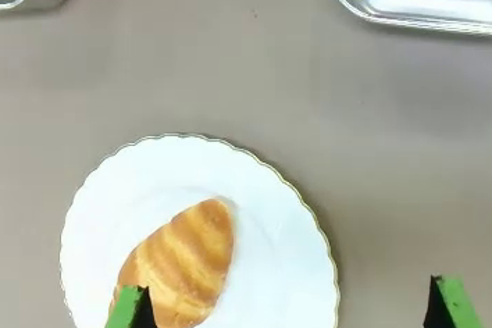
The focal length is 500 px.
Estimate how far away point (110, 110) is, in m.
0.372
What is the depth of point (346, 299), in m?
0.337
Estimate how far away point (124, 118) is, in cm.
37.0
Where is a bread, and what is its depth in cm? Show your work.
Position in the image: (182, 260)
Opposite edges: (143, 240), (221, 290)
Apparent span = √((221 - 143)² + (290 - 240)²) = 93 px
Physical span ≈ 6.4 cm
Distance = focal length × physical span / apparent span = 500 × 6.4 / 93 = 34.4 cm
